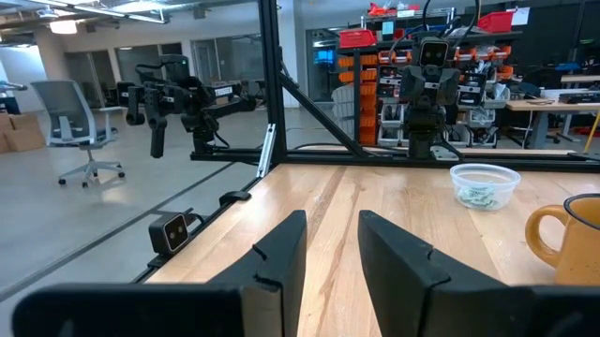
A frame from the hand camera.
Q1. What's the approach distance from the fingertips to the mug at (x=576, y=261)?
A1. 14.6 centimetres

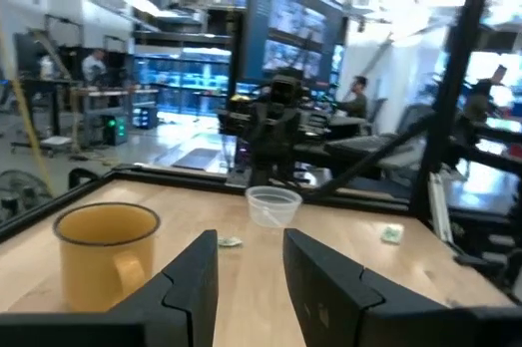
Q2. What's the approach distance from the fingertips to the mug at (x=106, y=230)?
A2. 26.5 centimetres

